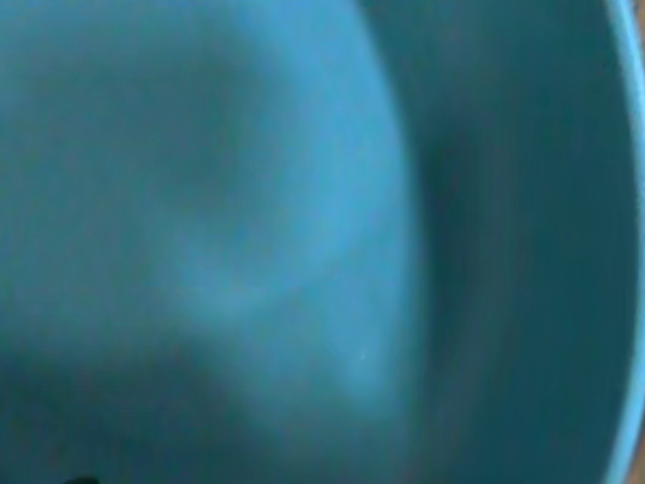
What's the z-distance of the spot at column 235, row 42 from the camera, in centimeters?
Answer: 13.5 cm, roughly.
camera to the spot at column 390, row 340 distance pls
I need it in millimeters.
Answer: Looks like 136 mm.
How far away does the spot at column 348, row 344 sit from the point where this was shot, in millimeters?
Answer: About 141 mm from the camera.
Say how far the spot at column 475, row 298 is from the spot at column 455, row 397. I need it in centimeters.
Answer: My estimate is 1.9 cm.
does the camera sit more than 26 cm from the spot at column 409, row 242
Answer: No.
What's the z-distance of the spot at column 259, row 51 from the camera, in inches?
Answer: Roughly 5.2 in.
